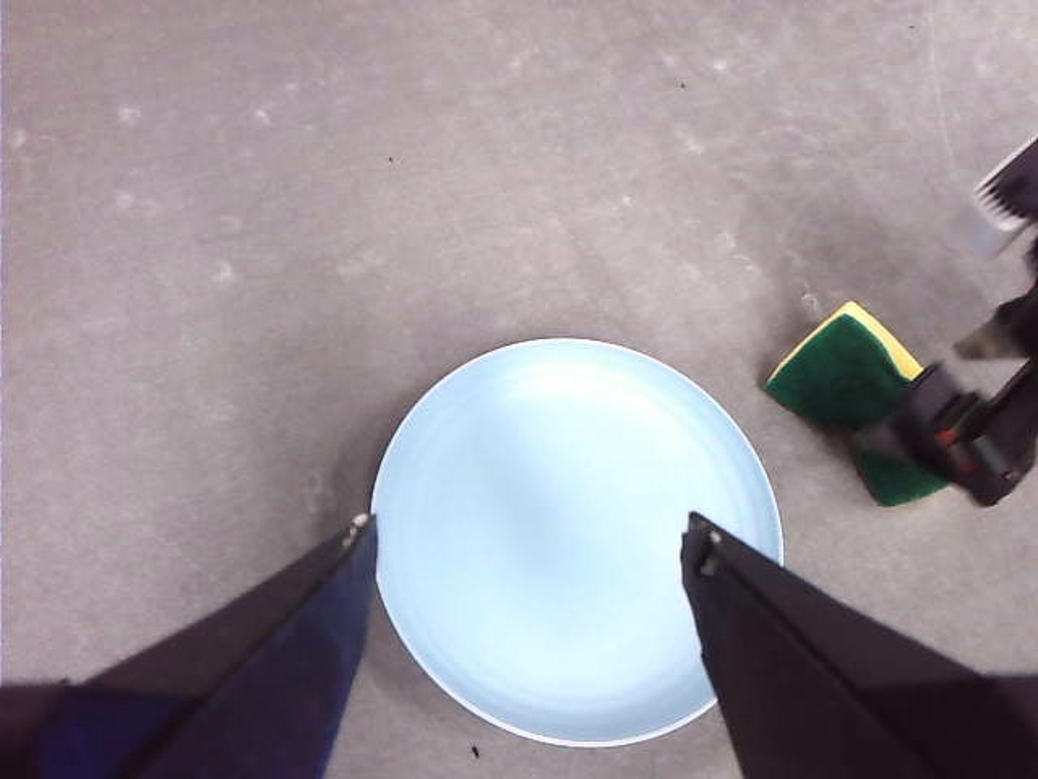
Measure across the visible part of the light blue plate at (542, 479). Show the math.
Real size ≈ 20.0 cm
Opposite edges: (485, 717), (650, 359)
Apparent size = √((650 - 485)² + (717 - 359)²) = 394 px
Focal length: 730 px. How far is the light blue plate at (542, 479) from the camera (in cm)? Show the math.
Distance from the camera = focal length × real size / apparent size = 730 × 20.0 / 394 = 37.1 cm
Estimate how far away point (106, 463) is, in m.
0.371
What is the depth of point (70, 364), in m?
0.394
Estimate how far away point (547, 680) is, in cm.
34.2
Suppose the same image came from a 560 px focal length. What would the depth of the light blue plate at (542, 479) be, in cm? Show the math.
Distance from the camera = focal length × real size / apparent size = 560 × 20.0 / 394 = 28.4 cm
